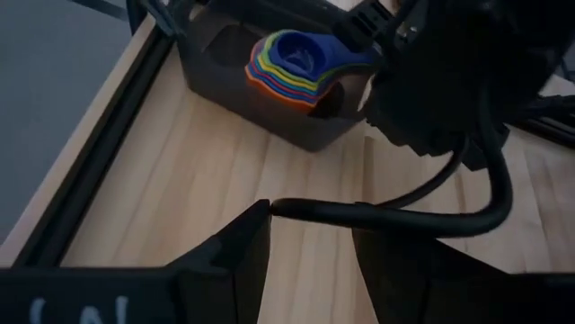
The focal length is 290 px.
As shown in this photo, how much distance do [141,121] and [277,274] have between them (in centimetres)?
19.4

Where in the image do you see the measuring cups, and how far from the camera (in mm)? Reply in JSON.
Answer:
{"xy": [292, 66], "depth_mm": 264}

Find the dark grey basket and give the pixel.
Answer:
[225,67]

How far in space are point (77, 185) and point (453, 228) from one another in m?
0.267

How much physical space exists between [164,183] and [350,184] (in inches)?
7.64

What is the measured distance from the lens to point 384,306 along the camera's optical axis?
0.080 m

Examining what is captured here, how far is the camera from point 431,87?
164mm

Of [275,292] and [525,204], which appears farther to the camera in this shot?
[525,204]

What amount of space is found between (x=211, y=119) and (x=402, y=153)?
0.240m

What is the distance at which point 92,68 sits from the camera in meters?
1.146

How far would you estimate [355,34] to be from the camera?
239mm

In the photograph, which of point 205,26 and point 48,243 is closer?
point 48,243

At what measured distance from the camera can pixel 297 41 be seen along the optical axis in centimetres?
27.4

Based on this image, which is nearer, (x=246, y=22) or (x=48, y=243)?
(x=48, y=243)

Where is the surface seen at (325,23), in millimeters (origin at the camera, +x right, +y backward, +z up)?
(44, -354, 172)

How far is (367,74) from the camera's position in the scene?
273 mm

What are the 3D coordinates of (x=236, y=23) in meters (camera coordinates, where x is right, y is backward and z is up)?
(-0.069, -0.378, 0.184)

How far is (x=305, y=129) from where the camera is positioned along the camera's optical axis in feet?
0.966

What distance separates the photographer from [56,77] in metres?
1.086
